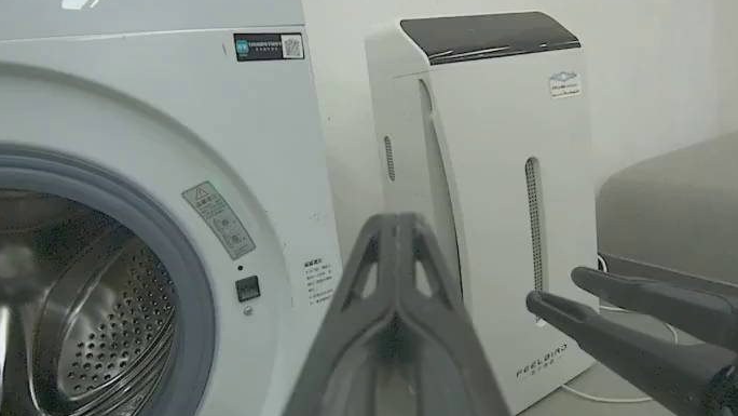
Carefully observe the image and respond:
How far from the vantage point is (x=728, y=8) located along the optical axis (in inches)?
62.90

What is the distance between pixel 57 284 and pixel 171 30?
491 millimetres

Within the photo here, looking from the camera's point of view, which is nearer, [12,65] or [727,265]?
[12,65]

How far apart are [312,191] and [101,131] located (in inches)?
7.35

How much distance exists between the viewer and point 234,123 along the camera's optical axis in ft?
1.57

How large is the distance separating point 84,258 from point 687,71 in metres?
1.66

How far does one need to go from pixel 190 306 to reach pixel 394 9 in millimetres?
771

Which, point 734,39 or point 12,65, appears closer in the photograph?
point 12,65

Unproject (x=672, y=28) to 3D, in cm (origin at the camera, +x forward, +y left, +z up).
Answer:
(147.4, -89.0, 52.9)

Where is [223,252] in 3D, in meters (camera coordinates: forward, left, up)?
(0.507, 0.137, -0.042)

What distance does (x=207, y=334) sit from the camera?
20.11 inches

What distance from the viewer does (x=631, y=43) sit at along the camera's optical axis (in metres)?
1.40

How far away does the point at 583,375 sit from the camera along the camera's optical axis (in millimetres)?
1085

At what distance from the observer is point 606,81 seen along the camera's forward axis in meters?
1.37

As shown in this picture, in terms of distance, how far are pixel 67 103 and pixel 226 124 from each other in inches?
4.76

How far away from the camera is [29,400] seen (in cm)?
77.2

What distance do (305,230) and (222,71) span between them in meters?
0.17

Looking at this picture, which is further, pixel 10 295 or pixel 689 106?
pixel 689 106

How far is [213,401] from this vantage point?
0.52 m

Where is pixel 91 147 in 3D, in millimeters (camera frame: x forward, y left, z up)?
(439, 226, 49)

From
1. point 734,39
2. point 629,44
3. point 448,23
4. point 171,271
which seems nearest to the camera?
point 171,271

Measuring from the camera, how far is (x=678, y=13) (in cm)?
147.9

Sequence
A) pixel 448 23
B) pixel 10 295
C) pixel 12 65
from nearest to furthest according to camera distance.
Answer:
1. pixel 12 65
2. pixel 10 295
3. pixel 448 23
